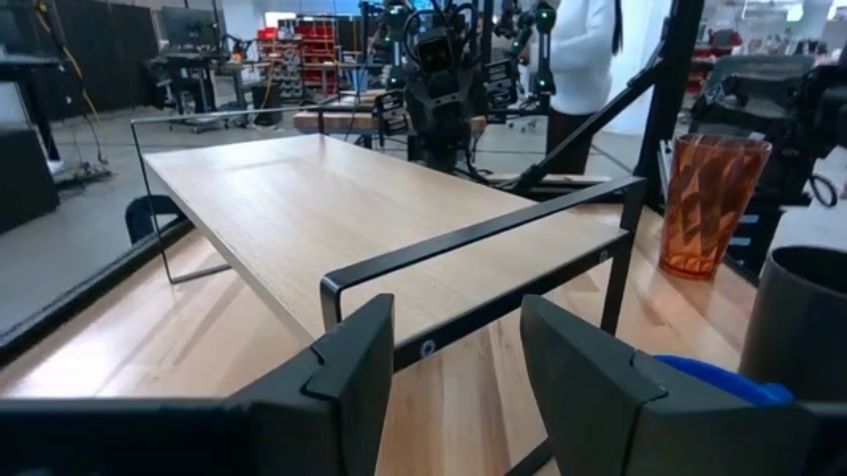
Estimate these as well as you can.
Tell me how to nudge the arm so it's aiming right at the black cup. 20.5 centimeters to the right and 8.4 centimeters down
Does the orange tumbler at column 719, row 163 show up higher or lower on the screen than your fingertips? higher
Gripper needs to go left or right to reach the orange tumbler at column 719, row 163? right
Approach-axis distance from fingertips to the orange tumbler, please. 34.2 centimeters
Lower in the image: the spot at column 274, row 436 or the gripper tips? the spot at column 274, row 436
